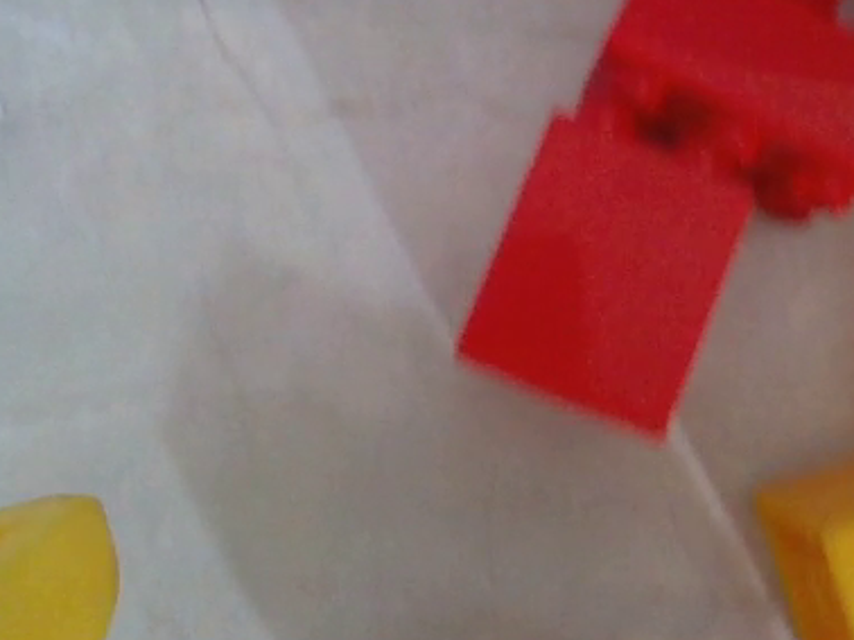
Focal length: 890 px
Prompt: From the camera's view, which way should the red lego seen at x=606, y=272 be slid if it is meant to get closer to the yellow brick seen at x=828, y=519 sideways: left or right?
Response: right

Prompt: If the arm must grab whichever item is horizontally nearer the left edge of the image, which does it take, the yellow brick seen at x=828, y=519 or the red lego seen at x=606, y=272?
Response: the red lego

